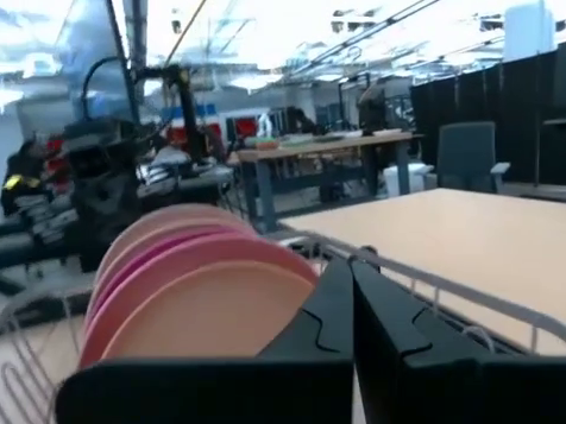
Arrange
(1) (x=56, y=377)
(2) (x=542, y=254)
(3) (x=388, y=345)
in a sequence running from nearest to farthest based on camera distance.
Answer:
(3) (x=388, y=345), (1) (x=56, y=377), (2) (x=542, y=254)

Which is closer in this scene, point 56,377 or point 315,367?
point 315,367

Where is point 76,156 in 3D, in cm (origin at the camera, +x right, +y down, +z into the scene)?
(-25.6, -7.0, 50.0)

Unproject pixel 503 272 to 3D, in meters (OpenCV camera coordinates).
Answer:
(0.376, 0.103, 0.622)

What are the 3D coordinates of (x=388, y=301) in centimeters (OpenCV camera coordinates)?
(2.2, 1.8, 7.7)

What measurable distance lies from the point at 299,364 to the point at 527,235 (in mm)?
925

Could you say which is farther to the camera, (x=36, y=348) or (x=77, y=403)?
(x=36, y=348)

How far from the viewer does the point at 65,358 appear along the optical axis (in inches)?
20.83

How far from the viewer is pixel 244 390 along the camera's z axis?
0.036m

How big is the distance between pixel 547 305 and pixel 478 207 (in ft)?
2.146

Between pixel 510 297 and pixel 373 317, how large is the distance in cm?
56.3

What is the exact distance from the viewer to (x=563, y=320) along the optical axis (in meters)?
0.458

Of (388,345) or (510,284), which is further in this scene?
(510,284)

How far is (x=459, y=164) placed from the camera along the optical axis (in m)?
3.308

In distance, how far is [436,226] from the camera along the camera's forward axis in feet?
3.107

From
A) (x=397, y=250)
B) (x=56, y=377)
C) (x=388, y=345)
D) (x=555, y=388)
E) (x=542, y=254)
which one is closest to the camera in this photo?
(x=555, y=388)

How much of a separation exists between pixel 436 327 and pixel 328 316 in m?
0.019

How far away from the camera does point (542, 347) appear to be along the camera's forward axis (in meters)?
0.409

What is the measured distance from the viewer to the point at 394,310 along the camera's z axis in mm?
72

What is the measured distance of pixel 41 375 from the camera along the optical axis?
1.622ft

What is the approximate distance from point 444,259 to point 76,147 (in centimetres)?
63.1

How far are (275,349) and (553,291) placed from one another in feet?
2.061

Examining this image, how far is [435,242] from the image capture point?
0.821m
